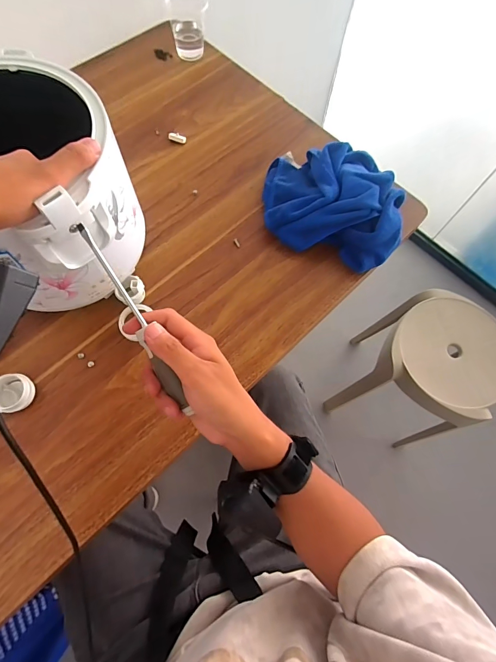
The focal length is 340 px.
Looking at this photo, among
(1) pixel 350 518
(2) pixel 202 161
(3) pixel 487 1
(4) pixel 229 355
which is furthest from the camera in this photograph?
(3) pixel 487 1

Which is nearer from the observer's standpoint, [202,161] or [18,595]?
[18,595]

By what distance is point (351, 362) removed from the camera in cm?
123.3

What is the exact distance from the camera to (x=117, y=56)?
1.972 ft

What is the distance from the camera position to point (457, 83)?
3.890 feet

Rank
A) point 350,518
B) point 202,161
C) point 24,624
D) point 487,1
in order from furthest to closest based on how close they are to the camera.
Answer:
1. point 487,1
2. point 24,624
3. point 202,161
4. point 350,518

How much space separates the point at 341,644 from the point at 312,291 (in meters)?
0.366

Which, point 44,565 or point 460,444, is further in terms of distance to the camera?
point 460,444

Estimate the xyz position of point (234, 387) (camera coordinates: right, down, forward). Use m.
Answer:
(-0.011, 0.047, 0.287)

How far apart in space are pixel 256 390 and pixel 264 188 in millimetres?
330

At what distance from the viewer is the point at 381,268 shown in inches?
53.07

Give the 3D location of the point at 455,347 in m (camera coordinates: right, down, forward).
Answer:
(0.451, 0.035, 0.749)

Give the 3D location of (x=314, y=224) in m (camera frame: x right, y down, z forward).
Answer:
(0.087, -0.138, 0.447)

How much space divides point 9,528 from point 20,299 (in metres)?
0.258

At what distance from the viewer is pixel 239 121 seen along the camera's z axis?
56.7 centimetres

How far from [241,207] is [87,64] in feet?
1.268

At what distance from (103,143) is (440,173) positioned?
136.0cm

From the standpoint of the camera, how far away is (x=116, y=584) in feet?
1.571

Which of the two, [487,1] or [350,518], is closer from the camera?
[350,518]

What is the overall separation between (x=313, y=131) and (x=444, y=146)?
98.0 cm

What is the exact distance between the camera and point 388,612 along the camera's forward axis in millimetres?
280

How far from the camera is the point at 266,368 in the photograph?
16.47 inches

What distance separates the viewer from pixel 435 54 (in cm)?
123.3
